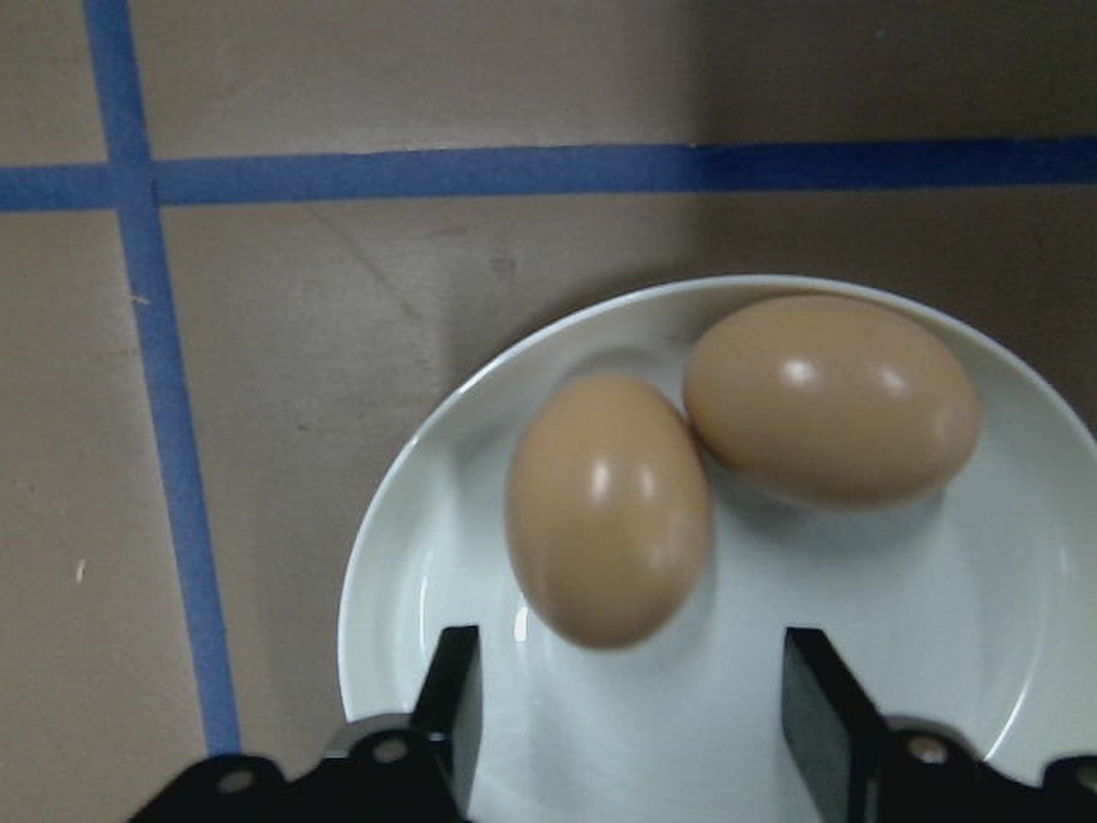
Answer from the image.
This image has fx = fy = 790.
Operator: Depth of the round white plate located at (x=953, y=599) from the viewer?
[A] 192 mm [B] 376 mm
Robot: [A]
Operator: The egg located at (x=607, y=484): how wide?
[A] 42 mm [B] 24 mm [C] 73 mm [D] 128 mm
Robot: [A]
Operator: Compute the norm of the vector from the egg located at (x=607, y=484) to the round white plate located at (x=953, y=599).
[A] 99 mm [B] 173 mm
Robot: [A]
